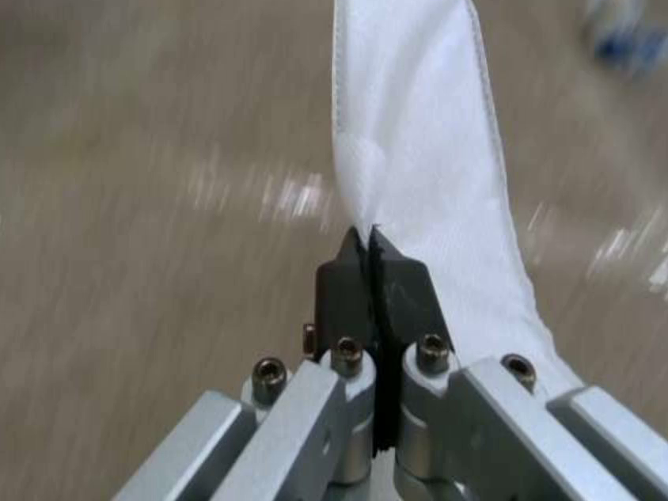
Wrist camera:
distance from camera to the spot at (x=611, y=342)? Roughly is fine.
Relative to the camera, the spot at (x=611, y=342) sits at a depth of 35 cm.
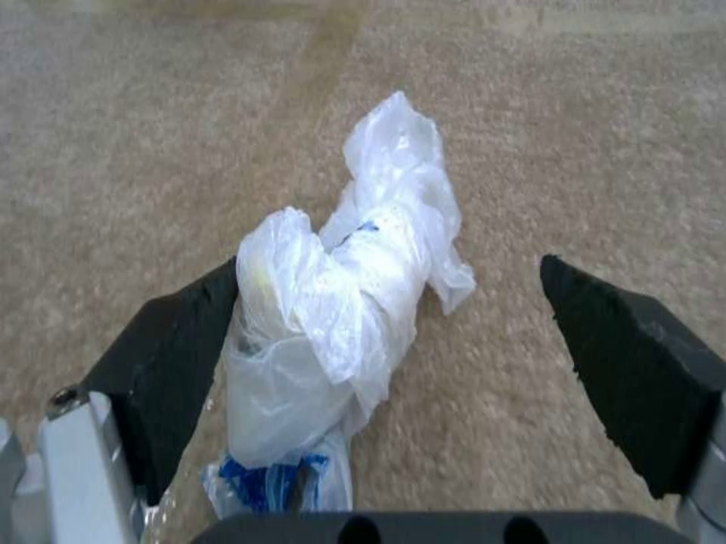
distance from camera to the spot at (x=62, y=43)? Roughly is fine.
Relative to the camera, the spot at (x=62, y=43) sits at a depth of 37 cm.
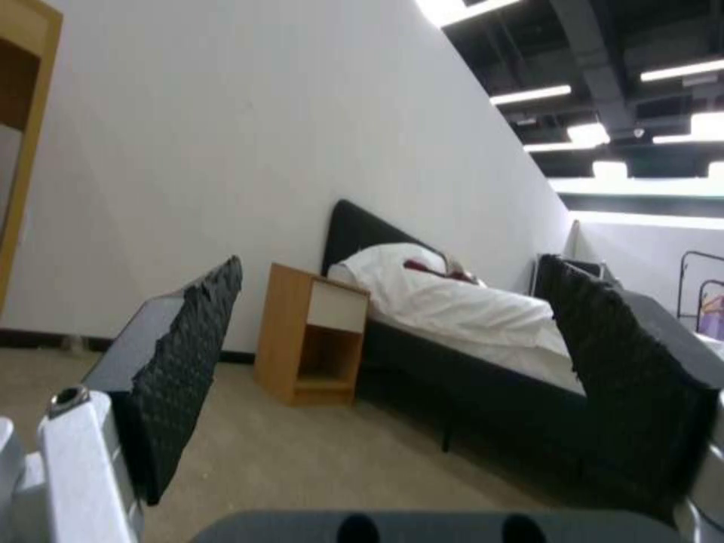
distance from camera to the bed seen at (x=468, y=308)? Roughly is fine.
Relative to the camera, the bed seen at (x=468, y=308) sits at a depth of 150 cm.
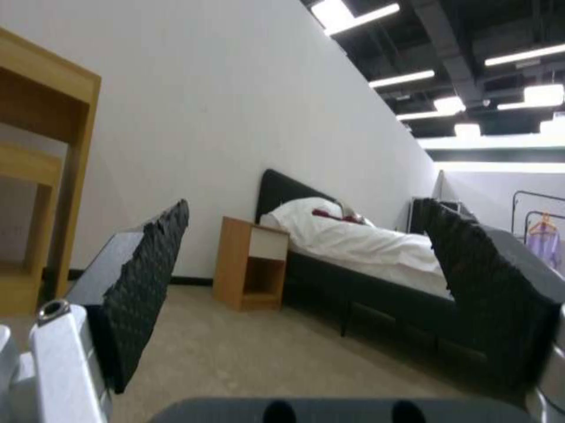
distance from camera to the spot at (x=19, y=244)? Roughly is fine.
Relative to the camera, the spot at (x=19, y=244) sits at a depth of 134 cm.
